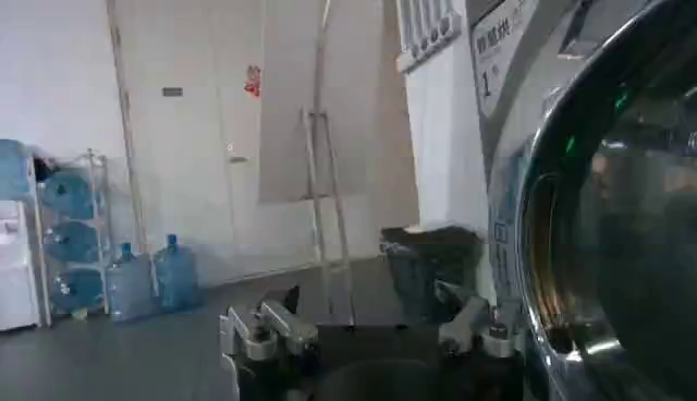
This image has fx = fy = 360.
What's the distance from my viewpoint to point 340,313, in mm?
Close to 1785 millimeters.

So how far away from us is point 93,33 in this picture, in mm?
2441 millimeters.

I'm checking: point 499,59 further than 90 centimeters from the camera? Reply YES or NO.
NO

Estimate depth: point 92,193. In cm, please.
Point 92,193 sits about 250.2 centimeters away.

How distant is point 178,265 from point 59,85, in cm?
Roughly 147.2 centimeters in a straight line.

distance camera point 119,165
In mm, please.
Roughly 2547 millimeters.

